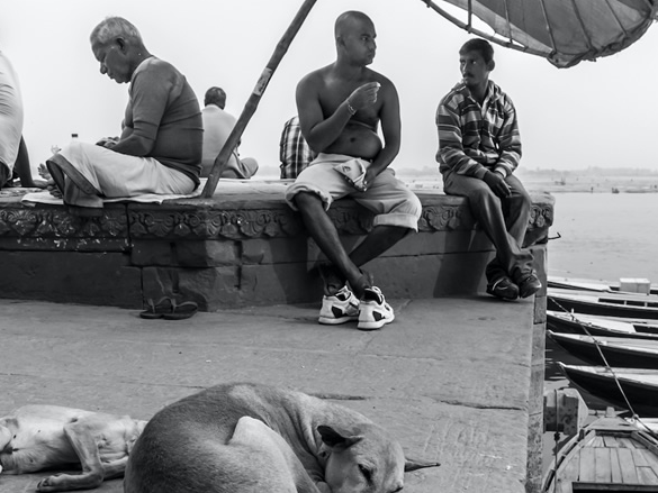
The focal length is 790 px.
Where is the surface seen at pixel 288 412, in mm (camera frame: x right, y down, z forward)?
(-108, 446, 2126)

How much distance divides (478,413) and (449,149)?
3.01 meters

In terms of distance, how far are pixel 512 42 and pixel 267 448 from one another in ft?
15.6

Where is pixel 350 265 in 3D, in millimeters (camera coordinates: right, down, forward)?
(130, 116, 4795)

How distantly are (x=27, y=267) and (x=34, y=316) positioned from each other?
0.60m

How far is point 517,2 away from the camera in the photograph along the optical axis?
18.8 feet

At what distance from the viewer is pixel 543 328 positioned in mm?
6171

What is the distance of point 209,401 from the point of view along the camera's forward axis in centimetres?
199

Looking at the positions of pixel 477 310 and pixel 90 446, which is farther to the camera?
pixel 477 310

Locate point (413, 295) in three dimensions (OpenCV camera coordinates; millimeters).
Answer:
(593, 348, 5558)

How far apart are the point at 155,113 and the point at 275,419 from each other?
333 cm

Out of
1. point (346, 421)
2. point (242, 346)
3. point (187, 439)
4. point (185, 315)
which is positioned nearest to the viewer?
point (187, 439)

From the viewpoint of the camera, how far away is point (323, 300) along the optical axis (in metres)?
4.80

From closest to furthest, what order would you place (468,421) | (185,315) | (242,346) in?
(468,421), (242,346), (185,315)

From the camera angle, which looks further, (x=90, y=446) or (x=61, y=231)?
(x=61, y=231)

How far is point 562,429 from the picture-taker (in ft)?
24.8

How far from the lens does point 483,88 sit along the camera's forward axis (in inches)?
223

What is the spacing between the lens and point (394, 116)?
202 inches

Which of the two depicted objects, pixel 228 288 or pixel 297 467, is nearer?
pixel 297 467

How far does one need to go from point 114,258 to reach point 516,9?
3.36 meters

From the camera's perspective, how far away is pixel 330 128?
486 centimetres

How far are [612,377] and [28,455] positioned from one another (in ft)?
41.1

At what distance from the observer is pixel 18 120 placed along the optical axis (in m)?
5.66
